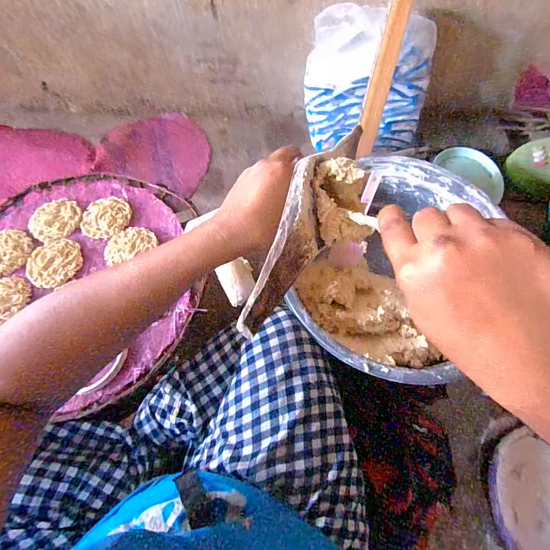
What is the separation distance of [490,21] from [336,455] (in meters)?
0.929

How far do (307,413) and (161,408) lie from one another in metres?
0.225

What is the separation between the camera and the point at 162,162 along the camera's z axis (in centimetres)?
87.7

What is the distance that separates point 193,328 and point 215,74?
2.233 ft

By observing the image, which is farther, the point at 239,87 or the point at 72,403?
the point at 239,87

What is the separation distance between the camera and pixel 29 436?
27.4 cm

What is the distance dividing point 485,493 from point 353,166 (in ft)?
1.877

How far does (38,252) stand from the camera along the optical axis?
1.703ft

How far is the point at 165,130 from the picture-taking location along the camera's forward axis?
0.901 metres

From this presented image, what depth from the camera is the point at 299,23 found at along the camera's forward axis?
700mm

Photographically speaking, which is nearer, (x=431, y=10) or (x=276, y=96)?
(x=431, y=10)

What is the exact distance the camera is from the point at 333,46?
66.4 cm

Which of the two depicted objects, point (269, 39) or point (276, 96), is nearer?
point (269, 39)

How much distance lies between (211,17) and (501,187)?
0.800 metres

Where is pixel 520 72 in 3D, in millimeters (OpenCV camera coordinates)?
(611, -505, 732)

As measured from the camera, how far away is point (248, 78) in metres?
0.832

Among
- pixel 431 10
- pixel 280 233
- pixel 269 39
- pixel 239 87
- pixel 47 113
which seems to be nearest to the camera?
pixel 280 233

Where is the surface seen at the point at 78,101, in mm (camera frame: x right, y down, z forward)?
(-568, -511, 943)

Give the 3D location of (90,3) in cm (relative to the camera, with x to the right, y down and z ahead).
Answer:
(-42.2, -62.6, 71.5)

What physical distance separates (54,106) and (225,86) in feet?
1.700

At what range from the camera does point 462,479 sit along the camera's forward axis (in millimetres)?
548

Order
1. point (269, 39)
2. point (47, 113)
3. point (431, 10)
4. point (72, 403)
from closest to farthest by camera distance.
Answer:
1. point (72, 403)
2. point (431, 10)
3. point (269, 39)
4. point (47, 113)

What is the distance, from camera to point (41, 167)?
0.863 metres
